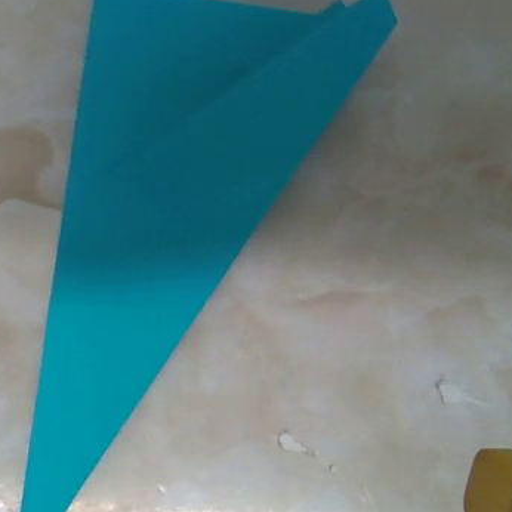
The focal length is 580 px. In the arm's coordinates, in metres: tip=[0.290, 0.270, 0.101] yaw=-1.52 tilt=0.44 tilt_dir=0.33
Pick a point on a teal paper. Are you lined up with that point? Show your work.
Teal paper: pixel (210, 96)
Going straight down, the gripper lands at: (218, 363)
Error right in the picture ≈ -0.002 m
Error up in the picture ≈ 0.082 m
Picture right, in the arm's axes = (cos(yaw), sin(yaw)) = (cos(-1.52), sin(-1.52)) = (0.051, -0.999)
Picture up, in the arm's axes = (-sin(yaw), cos(yaw)) = (0.999, 0.051)
Move = error right · picture right + error up · picture up = -0.002 · (0.051, -0.999) + 0.082 · (0.999, 0.051) = (0.082, 0.006) m
Target = tip + move = (0.290, 0.270) + (0.082, 0.006) = (0.372, 0.276) m
Length of the move = √(0.082² + 0.006²) = 0.082 m
Lined up (within 0.02 m)? 0.082 ≥ 0.02, so no
